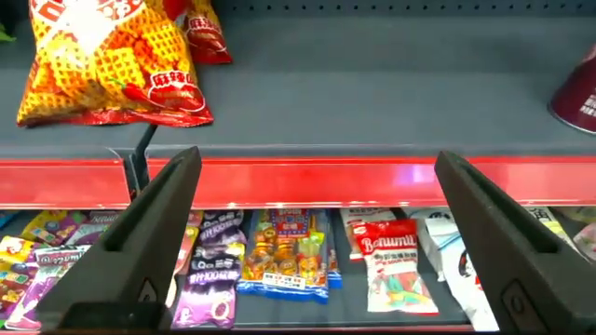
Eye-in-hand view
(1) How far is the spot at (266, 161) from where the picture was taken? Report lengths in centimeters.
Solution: 23.7
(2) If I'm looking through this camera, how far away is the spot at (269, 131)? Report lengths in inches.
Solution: 10.1
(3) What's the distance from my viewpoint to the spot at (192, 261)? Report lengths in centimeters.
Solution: 58.9
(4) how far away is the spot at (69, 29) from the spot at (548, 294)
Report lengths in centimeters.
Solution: 33.4
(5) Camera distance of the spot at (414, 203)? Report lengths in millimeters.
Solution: 252
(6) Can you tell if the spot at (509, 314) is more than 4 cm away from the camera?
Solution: yep
